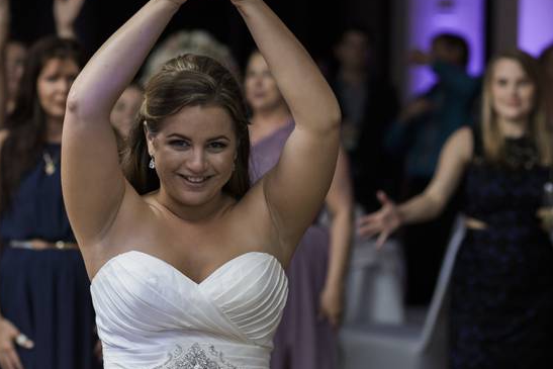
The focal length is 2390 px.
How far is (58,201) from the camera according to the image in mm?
7268

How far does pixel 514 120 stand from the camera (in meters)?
8.03

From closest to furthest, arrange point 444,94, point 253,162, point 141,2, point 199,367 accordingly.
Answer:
1. point 199,367
2. point 253,162
3. point 444,94
4. point 141,2

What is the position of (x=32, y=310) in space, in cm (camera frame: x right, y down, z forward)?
(-75, 39, 735)

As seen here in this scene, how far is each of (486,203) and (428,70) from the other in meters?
8.74

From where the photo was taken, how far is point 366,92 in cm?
1417

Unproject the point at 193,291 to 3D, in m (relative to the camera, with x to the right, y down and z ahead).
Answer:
(-0.14, 0.19, 4.14)

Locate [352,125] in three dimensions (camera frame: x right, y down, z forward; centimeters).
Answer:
(45, -35, 1406)

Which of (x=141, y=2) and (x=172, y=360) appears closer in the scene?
(x=172, y=360)

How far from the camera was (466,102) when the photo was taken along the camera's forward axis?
13.4m

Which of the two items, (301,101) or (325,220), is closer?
(301,101)

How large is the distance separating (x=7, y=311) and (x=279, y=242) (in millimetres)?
3107

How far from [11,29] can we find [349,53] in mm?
3465

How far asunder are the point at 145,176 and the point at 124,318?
458mm

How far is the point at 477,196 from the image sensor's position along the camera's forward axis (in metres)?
7.96

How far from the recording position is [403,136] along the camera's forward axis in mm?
13735

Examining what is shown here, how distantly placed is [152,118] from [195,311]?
347 millimetres

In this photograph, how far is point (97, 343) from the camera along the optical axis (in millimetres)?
7362

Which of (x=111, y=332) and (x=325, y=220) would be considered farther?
(x=325, y=220)

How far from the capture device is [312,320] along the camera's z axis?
846 cm

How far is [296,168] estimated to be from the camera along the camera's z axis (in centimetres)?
431

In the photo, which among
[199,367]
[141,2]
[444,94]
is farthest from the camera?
[141,2]

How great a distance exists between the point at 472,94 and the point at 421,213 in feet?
18.6
